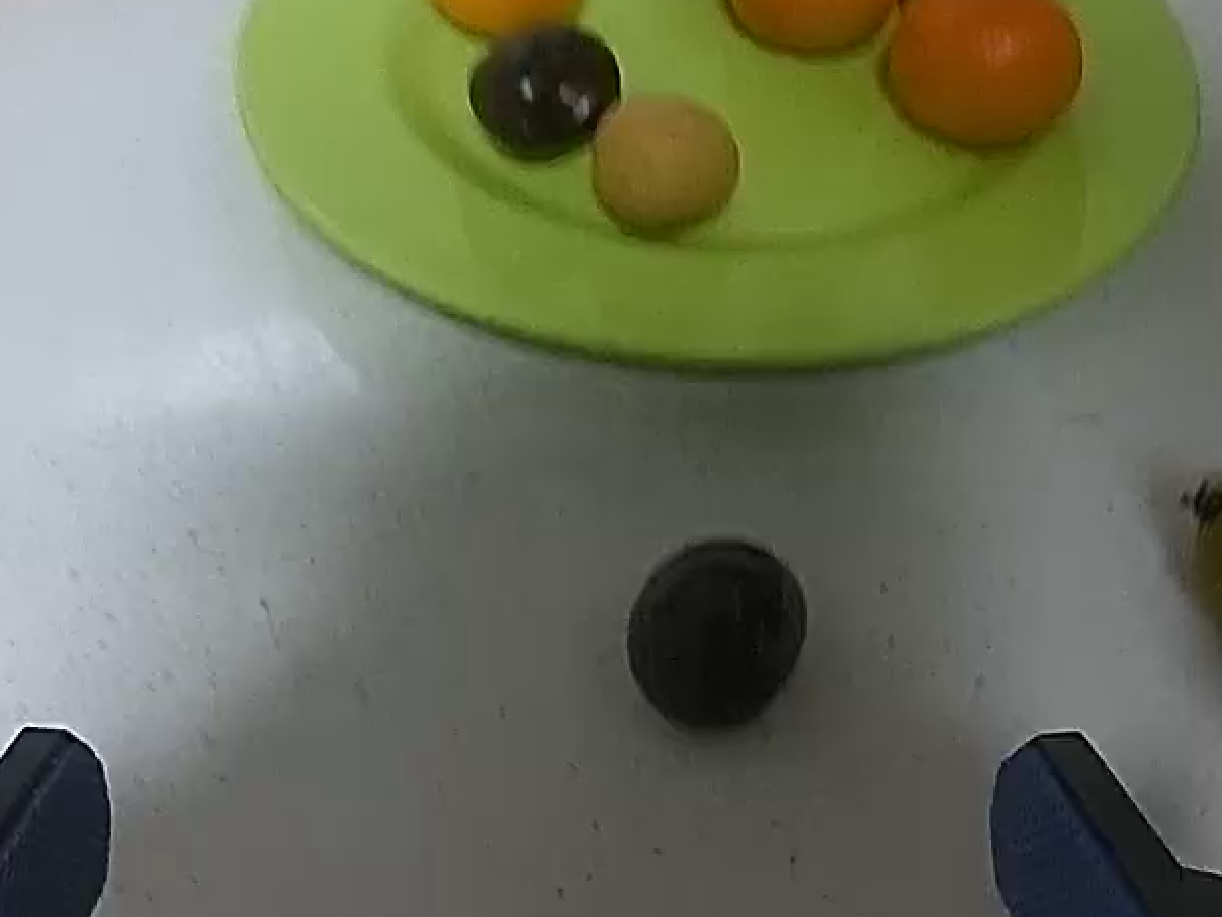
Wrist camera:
**can you tell me if the lime-green plate located at (862, 235) is down or up from the dark round fruit located at (717, 620) in the picture?**
up

**Does the dark round fruit located at (717, 620) have a width larger than 6 cm? Return a boolean.**
false

